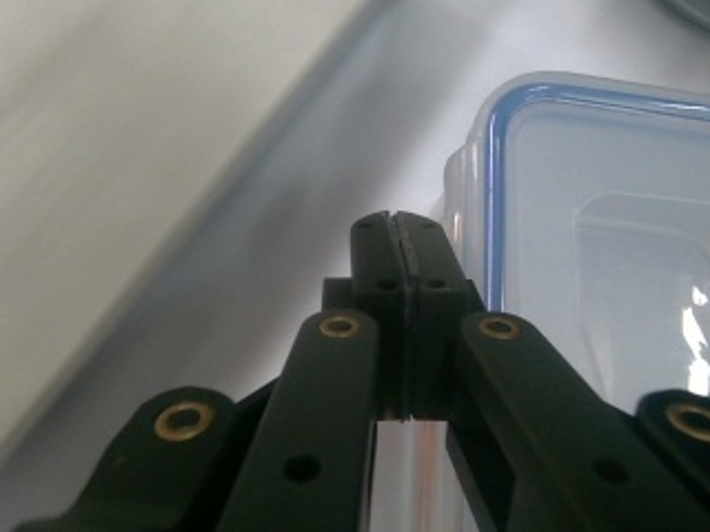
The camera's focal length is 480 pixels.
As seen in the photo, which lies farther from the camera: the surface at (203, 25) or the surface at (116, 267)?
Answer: The surface at (203, 25)
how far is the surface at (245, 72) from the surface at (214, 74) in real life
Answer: About 1.0 cm
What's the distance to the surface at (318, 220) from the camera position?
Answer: About 16.7 cm
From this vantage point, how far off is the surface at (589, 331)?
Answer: About 17.0 cm
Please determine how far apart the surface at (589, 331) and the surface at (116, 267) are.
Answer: About 15.8 cm
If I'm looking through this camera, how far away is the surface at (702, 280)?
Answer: About 18.2 cm
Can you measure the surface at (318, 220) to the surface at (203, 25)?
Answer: About 7.8 cm
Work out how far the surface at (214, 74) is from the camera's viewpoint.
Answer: About 16.2 cm
